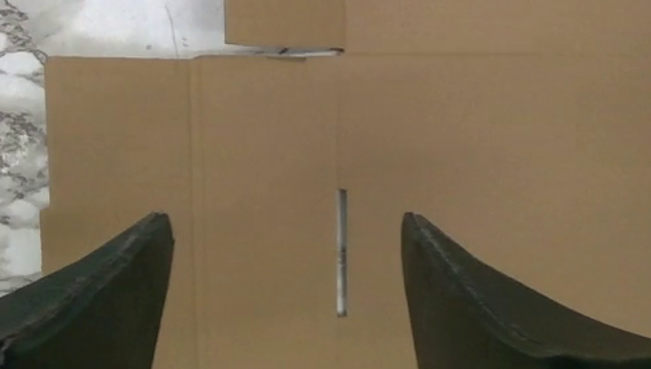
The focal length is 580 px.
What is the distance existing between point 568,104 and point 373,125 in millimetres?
99

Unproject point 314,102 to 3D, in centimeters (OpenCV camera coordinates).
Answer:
(-0.5, -3.8, 26.3)

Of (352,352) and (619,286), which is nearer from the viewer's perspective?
(352,352)

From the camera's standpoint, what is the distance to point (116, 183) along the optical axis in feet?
0.829

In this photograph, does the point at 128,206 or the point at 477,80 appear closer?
the point at 128,206

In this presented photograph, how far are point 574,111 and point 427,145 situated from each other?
0.077 meters

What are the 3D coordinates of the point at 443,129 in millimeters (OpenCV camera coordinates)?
(55, -26, 275)

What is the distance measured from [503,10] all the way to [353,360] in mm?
181

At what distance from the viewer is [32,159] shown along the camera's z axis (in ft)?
0.808

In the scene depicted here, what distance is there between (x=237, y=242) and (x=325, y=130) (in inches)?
2.56

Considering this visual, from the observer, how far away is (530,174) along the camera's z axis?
0.931ft

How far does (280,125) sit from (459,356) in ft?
0.590

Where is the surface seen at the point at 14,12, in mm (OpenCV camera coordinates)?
(-133, -73, 239)

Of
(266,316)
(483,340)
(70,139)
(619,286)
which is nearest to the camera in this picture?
(483,340)

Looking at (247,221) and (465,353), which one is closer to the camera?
(465,353)

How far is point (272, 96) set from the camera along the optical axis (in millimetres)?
260

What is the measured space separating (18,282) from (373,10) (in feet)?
0.654

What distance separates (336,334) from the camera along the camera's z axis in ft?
0.903

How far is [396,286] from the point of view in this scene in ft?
0.911

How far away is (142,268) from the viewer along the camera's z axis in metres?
0.122

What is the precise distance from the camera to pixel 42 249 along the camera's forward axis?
0.250 metres

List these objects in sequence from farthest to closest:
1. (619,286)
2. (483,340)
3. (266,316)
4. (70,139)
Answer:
(619,286) > (266,316) > (70,139) > (483,340)

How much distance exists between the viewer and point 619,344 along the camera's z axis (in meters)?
0.069
